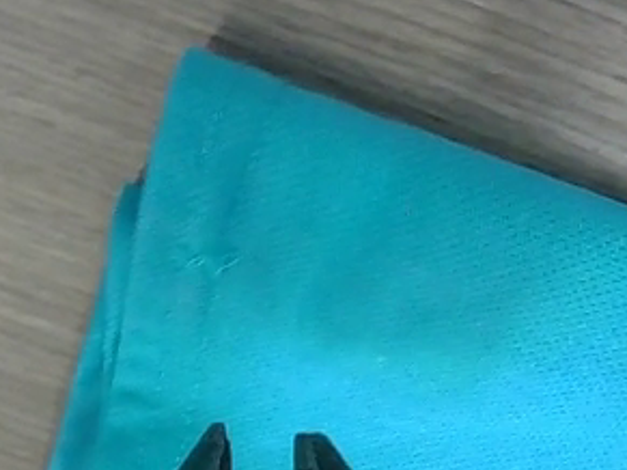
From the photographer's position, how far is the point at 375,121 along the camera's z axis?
15.2 cm

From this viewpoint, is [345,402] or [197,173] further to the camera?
[345,402]

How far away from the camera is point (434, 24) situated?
6.10 inches

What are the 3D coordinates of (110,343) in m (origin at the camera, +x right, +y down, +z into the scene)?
(-0.043, 0.023, 0.178)

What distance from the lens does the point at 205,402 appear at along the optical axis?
17.7cm

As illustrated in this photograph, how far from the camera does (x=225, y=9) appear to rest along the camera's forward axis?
15.8cm

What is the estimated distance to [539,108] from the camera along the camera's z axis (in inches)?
6.23

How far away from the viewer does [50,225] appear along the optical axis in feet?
0.588

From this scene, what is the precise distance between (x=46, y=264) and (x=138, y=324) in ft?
0.097

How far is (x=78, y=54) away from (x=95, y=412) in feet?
0.255

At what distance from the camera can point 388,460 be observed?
0.178 meters

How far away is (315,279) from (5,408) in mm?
91

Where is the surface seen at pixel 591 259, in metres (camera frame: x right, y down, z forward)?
(0.050, 0.005, 0.156)

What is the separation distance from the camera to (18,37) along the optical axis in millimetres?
165

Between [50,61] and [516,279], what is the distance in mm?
97

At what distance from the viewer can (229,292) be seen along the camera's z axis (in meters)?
0.163

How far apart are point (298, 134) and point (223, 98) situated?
1.4cm

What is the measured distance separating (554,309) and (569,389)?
0.018 m

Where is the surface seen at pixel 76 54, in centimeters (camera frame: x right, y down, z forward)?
(-4.5, -3.4, 16.5)
